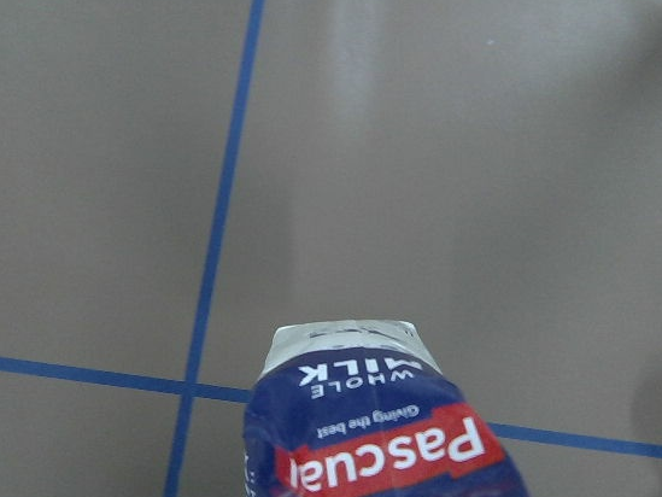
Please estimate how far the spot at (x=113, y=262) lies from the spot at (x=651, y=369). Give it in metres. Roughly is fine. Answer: It's about 0.43 metres.
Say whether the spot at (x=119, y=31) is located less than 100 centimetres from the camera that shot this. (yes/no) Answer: yes
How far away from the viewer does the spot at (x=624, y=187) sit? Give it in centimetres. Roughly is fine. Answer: 45 centimetres from the camera.
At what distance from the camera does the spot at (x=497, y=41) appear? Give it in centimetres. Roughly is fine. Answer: Its depth is about 44 centimetres.
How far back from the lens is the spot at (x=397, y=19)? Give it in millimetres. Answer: The camera is 440 millimetres from the spot at (x=397, y=19).
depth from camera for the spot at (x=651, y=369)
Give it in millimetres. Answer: 444 millimetres, roughly.
